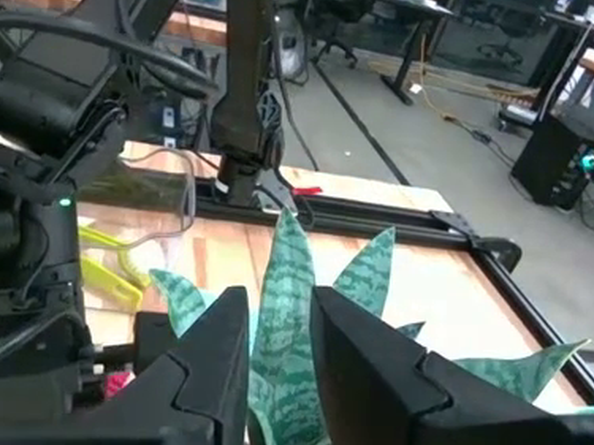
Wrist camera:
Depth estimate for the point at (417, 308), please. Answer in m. ~0.65 meters.
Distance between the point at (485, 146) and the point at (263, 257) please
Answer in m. ~3.94 meters.
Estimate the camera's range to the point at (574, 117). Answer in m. ~3.56 meters.
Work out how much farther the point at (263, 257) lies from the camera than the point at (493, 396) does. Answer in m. ~0.57 meters.
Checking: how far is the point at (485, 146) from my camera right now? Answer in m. ~4.22 meters.
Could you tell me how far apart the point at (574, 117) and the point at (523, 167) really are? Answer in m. ~0.42 meters.
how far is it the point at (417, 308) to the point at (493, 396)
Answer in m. ~0.60 meters.
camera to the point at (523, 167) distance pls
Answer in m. ~3.70 meters.
